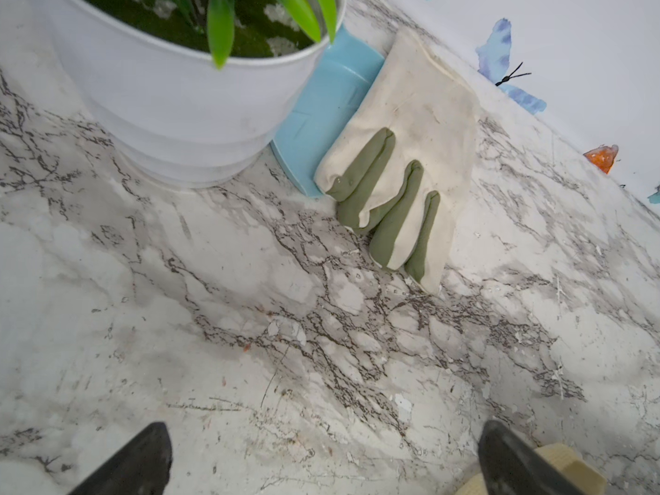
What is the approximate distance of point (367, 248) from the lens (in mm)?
250

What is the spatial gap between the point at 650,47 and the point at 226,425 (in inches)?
21.70

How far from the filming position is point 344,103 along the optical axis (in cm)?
28.5

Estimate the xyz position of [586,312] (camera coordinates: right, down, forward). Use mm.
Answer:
(277, 66, 349)

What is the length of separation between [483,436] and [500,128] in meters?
0.399

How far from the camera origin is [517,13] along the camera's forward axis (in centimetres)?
37.1

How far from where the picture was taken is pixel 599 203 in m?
0.448

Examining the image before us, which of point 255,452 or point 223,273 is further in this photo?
point 223,273

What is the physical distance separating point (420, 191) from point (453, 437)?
0.582 ft

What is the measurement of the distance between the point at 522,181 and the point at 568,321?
154 millimetres

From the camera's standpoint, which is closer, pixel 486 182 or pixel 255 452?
pixel 255 452

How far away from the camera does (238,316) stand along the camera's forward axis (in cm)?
19.2

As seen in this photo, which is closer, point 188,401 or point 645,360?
point 188,401

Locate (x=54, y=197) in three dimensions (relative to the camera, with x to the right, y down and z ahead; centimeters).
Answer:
(-15.5, -2.6, 17.2)

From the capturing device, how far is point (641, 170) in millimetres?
480

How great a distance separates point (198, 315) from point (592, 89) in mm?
519

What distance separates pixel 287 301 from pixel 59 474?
13.5cm

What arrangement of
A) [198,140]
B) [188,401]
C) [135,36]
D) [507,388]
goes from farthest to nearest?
1. [507,388]
2. [188,401]
3. [198,140]
4. [135,36]

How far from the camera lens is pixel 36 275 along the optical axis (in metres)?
0.157

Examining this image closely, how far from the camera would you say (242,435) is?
0.567 ft

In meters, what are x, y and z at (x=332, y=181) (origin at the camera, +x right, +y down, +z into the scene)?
(0.001, -0.046, 0.236)

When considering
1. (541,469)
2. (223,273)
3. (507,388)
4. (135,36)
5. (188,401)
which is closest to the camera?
(541,469)

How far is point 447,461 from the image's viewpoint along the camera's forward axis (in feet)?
0.728
